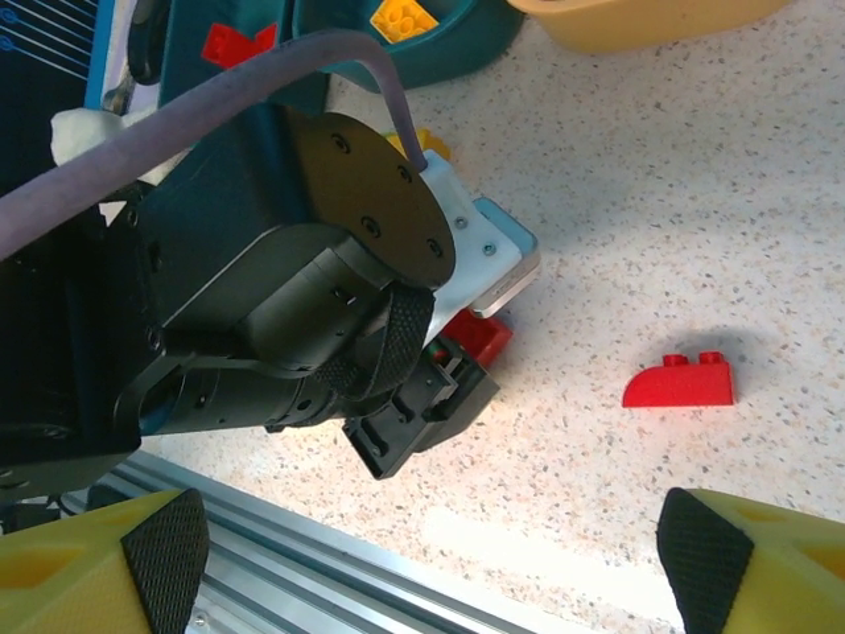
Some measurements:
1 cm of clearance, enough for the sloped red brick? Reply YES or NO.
NO.
